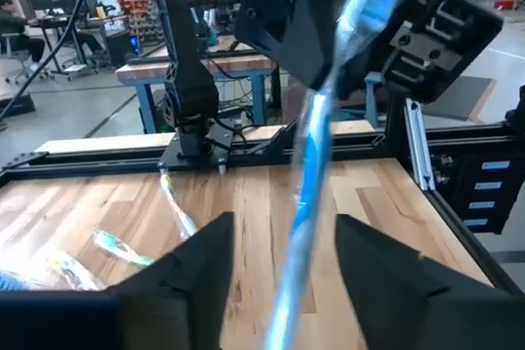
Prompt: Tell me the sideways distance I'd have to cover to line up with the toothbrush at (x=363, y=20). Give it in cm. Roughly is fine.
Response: 3cm right

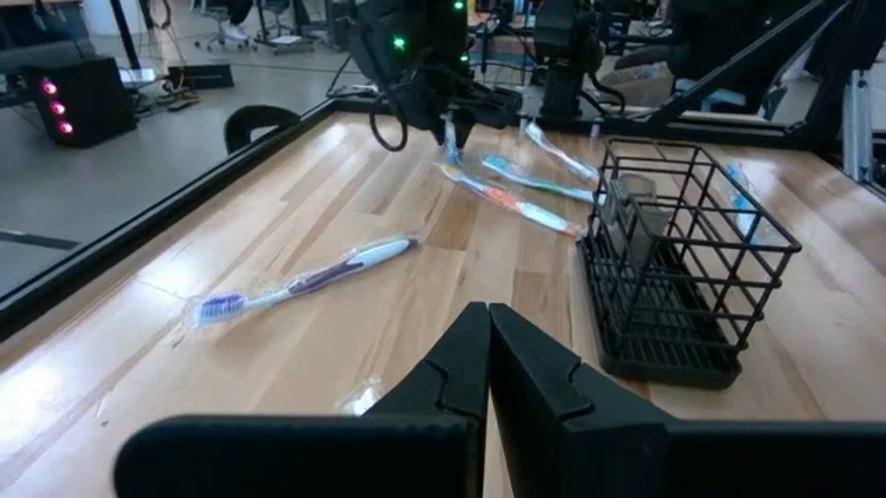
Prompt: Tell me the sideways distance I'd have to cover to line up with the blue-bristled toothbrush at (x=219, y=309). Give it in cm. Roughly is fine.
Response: 16cm left

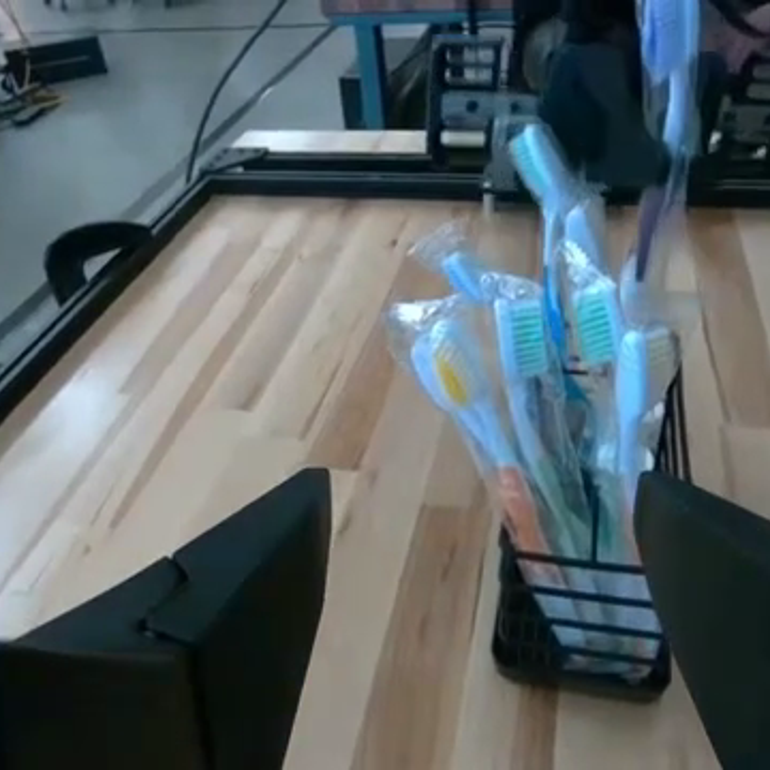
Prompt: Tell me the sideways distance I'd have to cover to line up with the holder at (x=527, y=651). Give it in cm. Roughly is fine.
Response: 4cm right

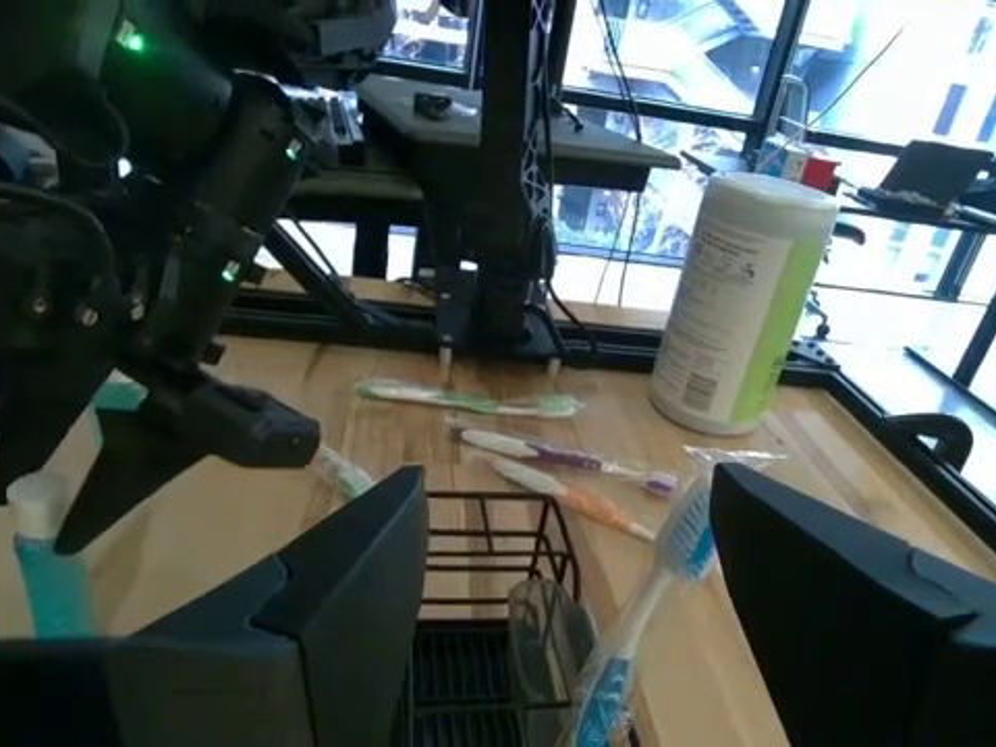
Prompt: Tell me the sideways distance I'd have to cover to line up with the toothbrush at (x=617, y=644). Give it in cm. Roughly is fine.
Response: 2cm right

